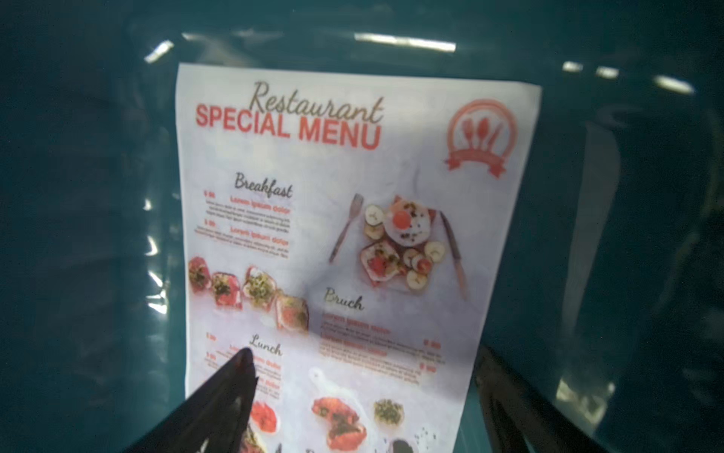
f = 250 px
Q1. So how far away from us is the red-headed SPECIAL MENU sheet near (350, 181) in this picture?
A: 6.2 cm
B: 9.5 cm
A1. B

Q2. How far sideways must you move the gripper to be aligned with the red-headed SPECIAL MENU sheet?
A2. left: 0.6 cm

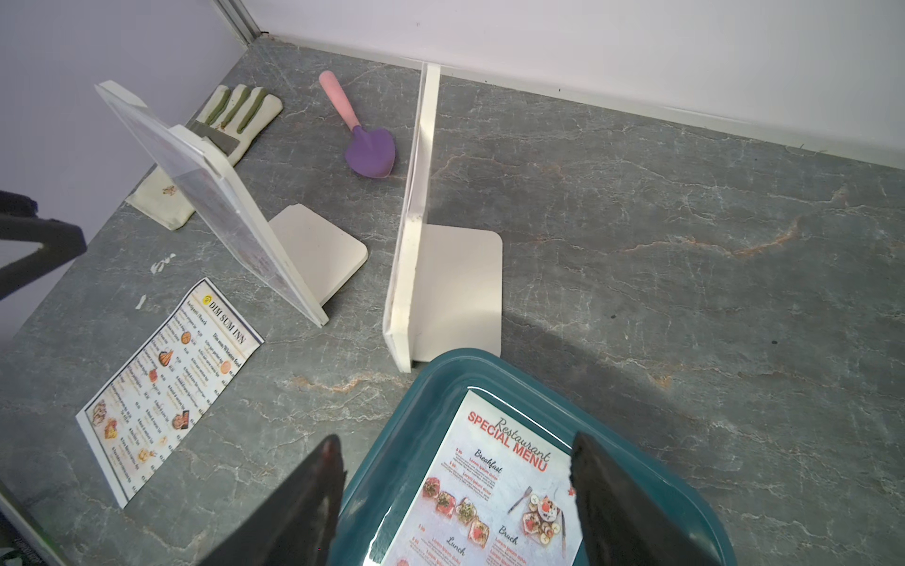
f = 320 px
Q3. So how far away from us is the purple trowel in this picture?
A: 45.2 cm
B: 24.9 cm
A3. A

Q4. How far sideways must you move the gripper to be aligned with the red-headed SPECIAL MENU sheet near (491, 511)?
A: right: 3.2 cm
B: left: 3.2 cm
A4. A

